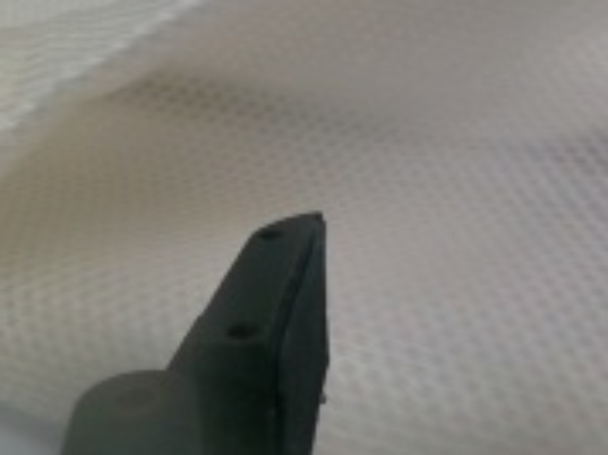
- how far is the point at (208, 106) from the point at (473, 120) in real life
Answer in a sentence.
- The distance from the point at (473, 120) to the point at (208, 106) is 7.2 cm.
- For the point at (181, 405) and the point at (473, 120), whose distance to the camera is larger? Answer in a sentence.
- In this photo, of the point at (181, 405) and the point at (473, 120), the more distant one is the point at (473, 120).
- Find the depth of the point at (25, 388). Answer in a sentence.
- The point at (25, 388) lies at roughly 17.7 cm from the camera.
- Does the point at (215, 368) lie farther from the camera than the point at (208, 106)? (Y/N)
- N
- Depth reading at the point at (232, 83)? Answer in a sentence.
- Along the camera's viewing axis, the point at (232, 83) is 20.4 cm out.
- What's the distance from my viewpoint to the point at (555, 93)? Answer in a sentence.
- Relative to the camera, the point at (555, 93) sits at a depth of 20.2 cm.
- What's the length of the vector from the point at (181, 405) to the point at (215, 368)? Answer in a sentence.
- A straight line from the point at (181, 405) to the point at (215, 368) would be 0.5 cm long.
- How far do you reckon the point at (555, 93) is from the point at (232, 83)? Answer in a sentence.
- The point at (555, 93) and the point at (232, 83) sit about 9.0 cm from each other.
